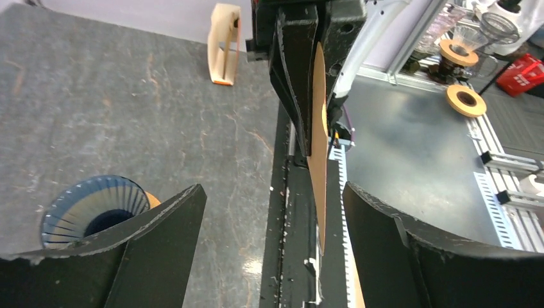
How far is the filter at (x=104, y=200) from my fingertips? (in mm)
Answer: 253
